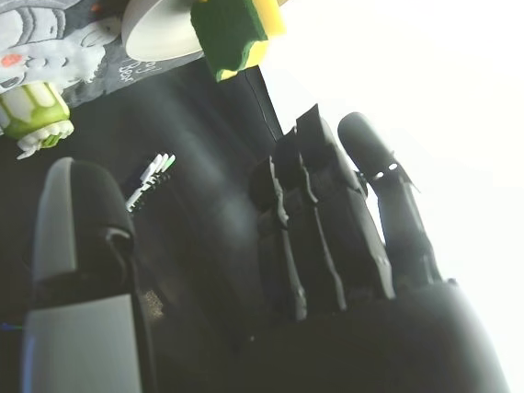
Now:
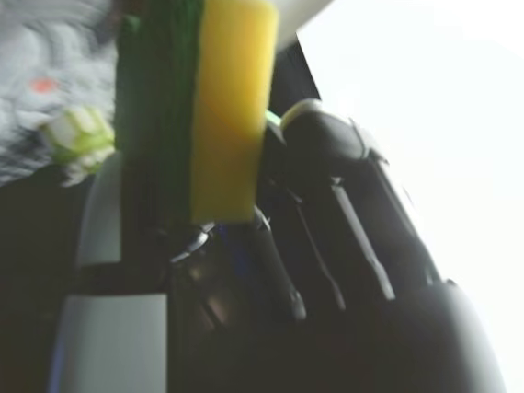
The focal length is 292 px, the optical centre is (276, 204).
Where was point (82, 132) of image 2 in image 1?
[38, 106]
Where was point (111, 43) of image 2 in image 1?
[83, 28]
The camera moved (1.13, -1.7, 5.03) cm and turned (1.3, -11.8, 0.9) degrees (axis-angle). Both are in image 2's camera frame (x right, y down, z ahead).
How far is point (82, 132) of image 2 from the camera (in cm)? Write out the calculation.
Match in image 1: (38, 106)
Lens distortion: too large to triangulate
Depth by eye ≈ 27.2 cm
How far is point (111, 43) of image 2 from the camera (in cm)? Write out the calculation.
Match in image 1: (83, 28)
Lens distortion: too large to triangulate
Depth by eye ≈ 20.3 cm
